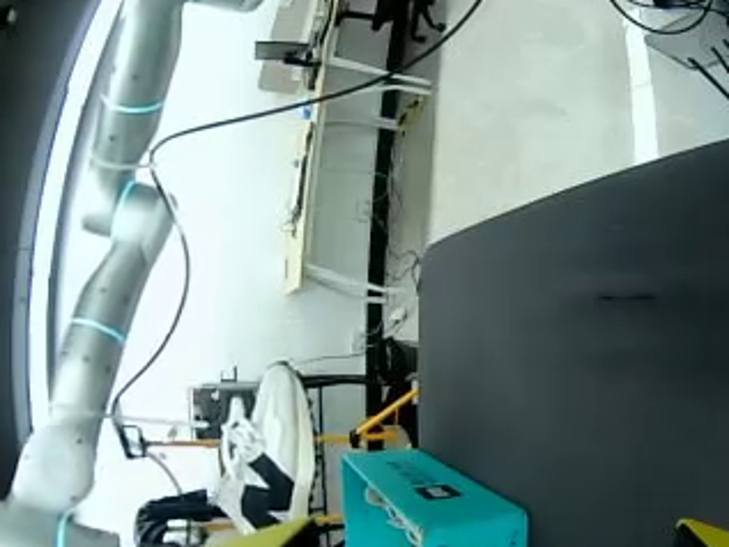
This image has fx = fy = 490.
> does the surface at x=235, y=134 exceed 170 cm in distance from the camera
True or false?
True.
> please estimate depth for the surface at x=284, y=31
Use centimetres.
About 355.1 cm.
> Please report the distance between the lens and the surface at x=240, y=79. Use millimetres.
About 3519 mm.
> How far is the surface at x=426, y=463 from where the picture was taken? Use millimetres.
About 807 mm.
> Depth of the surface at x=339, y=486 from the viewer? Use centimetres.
About 328.1 cm.
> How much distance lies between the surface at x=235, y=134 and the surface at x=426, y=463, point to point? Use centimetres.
About 319.5 cm.
